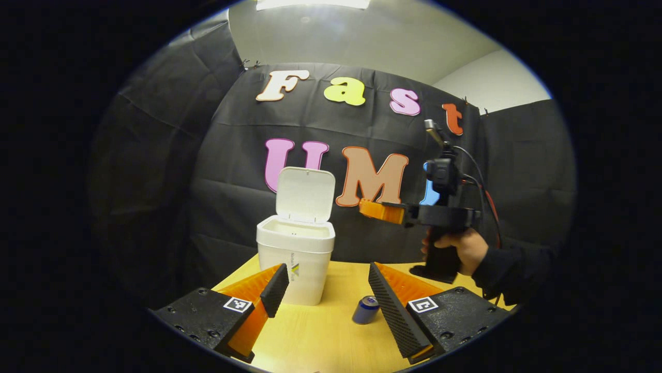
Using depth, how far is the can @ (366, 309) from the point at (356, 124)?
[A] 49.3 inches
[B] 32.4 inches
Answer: B
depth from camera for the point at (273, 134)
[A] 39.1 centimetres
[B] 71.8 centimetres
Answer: B
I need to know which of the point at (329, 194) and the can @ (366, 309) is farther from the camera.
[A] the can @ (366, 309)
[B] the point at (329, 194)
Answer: B
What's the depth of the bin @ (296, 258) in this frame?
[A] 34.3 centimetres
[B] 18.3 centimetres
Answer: A
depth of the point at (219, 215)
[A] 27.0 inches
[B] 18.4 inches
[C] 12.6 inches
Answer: A
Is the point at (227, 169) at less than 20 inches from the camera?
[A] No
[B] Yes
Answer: A
